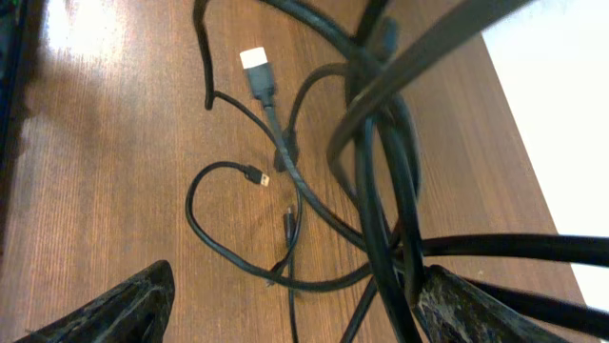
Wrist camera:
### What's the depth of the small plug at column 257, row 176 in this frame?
375 mm.

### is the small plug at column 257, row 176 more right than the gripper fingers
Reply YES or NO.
NO.

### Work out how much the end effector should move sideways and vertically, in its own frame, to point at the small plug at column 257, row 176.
Left: 56 mm, down: 92 mm.

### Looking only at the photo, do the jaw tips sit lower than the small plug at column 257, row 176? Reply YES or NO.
YES.

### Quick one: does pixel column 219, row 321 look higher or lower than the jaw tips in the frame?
Lower.

